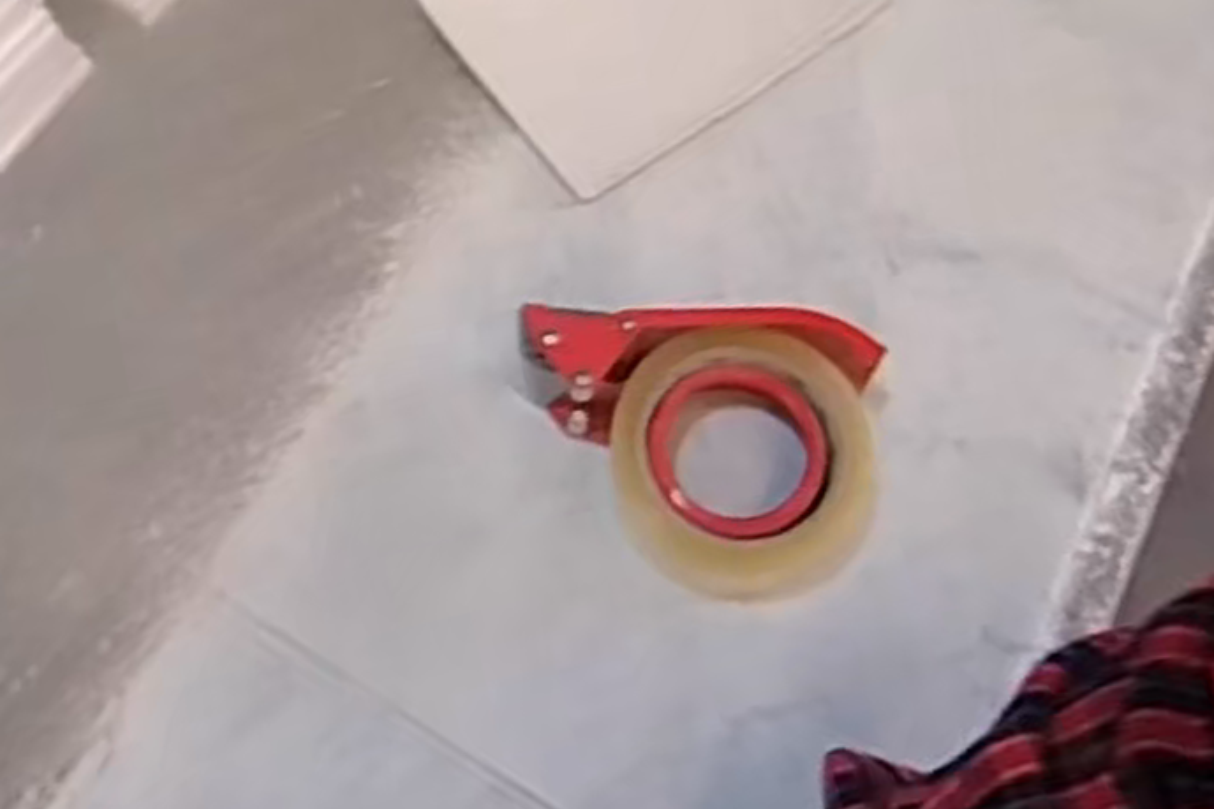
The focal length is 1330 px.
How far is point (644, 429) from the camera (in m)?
0.506
